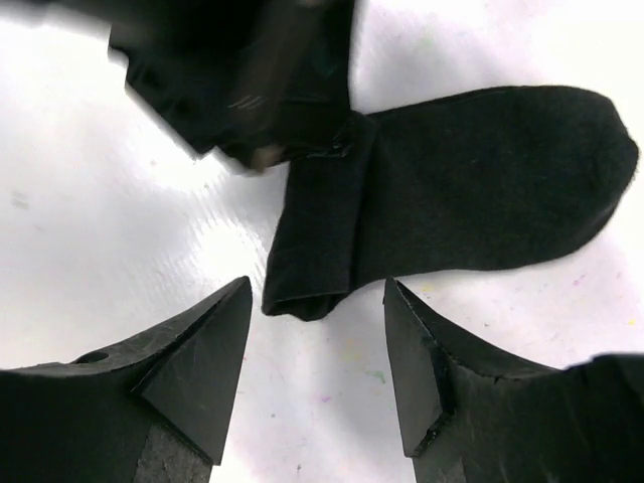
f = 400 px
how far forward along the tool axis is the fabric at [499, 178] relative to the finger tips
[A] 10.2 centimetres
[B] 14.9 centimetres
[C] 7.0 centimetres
C
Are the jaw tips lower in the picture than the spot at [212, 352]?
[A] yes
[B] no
B
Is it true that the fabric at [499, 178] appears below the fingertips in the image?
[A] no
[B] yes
A
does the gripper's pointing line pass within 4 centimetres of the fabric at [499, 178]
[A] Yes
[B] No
B
